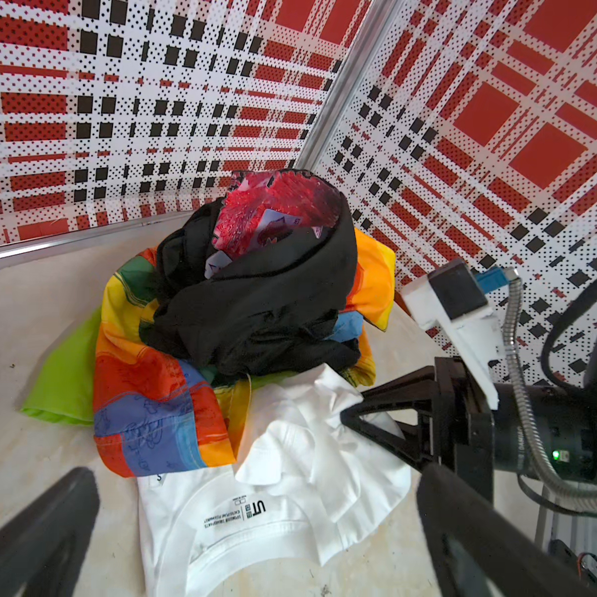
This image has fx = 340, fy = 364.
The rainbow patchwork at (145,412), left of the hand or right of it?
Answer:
Pretty sure it's left.
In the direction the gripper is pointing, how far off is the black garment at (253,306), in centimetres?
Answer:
Looks like 20.5 cm.
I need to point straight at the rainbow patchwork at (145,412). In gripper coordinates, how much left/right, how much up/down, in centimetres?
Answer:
Shift 9.2 cm to the left and 12.6 cm down.
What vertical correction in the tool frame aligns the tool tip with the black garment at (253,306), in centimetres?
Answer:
The up/down offset of the black garment at (253,306) from the tool axis, in gripper coordinates, is 5.5 cm down.
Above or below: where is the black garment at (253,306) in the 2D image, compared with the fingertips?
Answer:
In the 2D image, the black garment at (253,306) is above the fingertips.
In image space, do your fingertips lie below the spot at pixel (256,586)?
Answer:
No.
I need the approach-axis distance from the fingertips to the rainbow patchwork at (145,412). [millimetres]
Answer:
About 156 mm, forward only.
